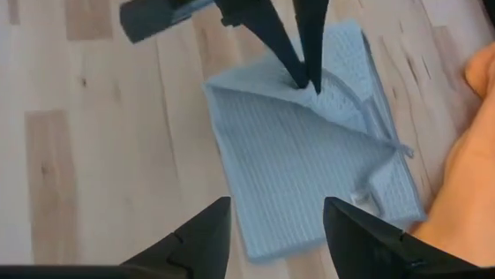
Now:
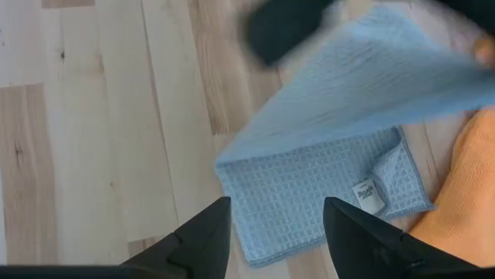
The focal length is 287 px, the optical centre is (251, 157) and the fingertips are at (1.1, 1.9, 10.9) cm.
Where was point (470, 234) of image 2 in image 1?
[464, 242]
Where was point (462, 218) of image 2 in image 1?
[456, 227]
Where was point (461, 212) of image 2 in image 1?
[455, 222]
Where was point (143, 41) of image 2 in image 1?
[156, 67]
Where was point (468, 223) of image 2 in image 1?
[461, 232]
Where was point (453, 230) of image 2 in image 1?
[448, 238]
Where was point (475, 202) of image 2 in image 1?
[467, 214]
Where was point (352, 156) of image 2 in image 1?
[350, 165]
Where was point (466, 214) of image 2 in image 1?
[459, 224]
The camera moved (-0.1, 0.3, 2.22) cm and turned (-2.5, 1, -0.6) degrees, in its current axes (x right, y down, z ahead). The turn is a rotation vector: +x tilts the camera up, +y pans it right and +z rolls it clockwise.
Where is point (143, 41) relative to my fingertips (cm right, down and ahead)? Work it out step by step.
Match in image 1: (156, 67)
Lens distortion: small, but the parallax is too slight for a reliable depth
Estimated depth ≈ 27.5 cm
Right of the camera ≈ -10.5 cm
Down from the camera ≈ -11.2 cm
Offset = (right, down, depth) - fingertips = (-10.5, -11.2, 27.5) - (1.1, 1.9, 10.9) = (-11.6, -13.1, 16.6) cm
If I closed now, would that point be between the fingertips? no
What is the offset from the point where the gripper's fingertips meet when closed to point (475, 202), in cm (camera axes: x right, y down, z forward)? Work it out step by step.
Match in image 1: (467, 214)
Lens distortion: small
Without the rotation = (467, 214) rotated by (2.5, -1, 0.6) degrees = (457, 203)
Parallax in x = 457 - 475 = -18 px
Pixels from centre = 457 - 251 = 206 px
Depth = (focal length × move right - pixels from centre × move ahead) / parallax = (287 × (-0.1) - 206 × 2.22) / (-18) = (-28.7 - 457.32) / (-18) = -486.02 / (-18) = 27.0 cm
Right of the camera ≈ 21.3 cm
Down from the camera ≈ 4.3 cm
Offset = (right, down, depth) - fingertips = (21.3, 4.3, 27.0) - (1.1, 1.9, 10.9) = (20.2, 2.4, 16.1) cm
If I closed now, would that point be between the fingertips? no
